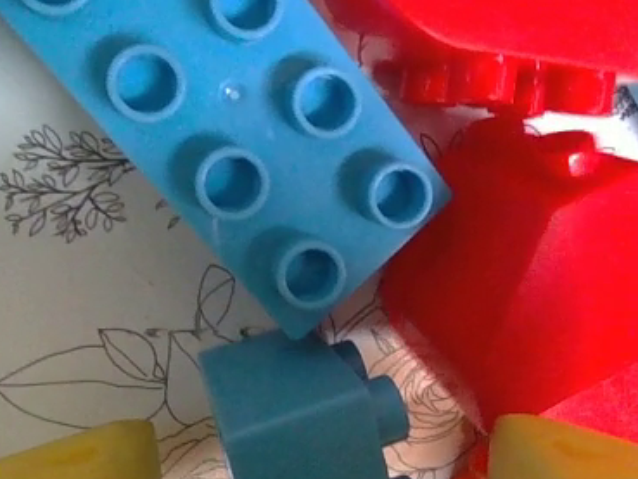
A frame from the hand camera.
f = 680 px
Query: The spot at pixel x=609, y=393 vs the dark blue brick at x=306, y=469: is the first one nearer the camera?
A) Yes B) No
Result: B
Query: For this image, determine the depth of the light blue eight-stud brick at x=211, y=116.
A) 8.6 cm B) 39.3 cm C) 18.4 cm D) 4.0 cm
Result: A
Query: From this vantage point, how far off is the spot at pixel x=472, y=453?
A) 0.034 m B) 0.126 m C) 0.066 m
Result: B
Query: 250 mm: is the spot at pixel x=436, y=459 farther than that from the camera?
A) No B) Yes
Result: A
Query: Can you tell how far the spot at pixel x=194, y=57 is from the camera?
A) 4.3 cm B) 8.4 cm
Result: B
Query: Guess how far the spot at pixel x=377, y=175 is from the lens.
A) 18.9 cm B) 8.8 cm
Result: B
